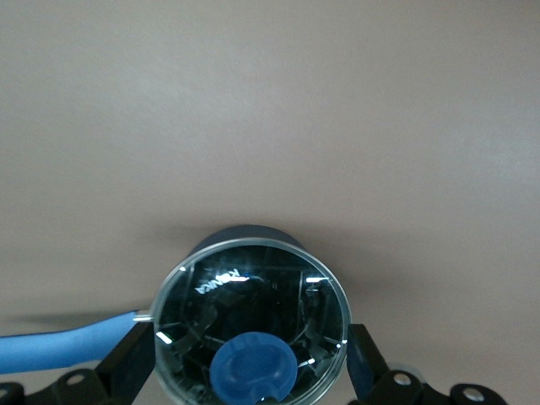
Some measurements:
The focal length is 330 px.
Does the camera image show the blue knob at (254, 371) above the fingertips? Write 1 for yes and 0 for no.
0

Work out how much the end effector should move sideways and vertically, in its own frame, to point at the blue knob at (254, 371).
left: 0.1 inches; down: 2.5 inches

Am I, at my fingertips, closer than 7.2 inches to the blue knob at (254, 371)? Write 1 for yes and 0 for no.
1

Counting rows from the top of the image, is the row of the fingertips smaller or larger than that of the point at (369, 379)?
smaller

